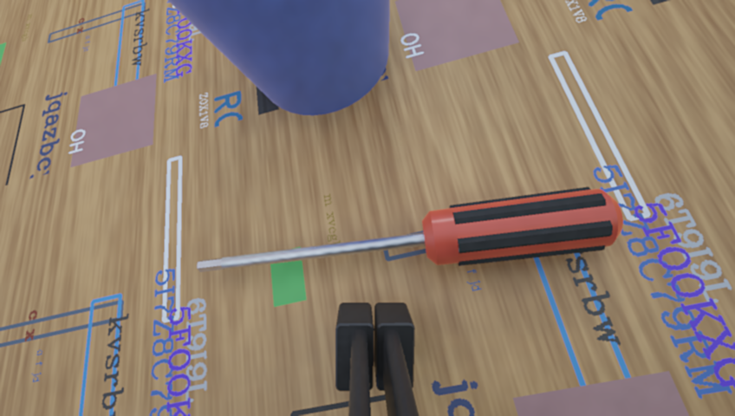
What's the camera depth reading for the screwdriver at pixel <481, 232>? I need it in inches. 4.3
Along the viewing direction, how far away is the spot at <470, 106>? I need it in inches. 5.7
Is the gap between the camera and the spot at <29, 308> smaller than 3 inches? Reply YES or NO. NO.
Farther one, the spot at <551, 5> or the spot at <684, 201>? spot at <551, 5>
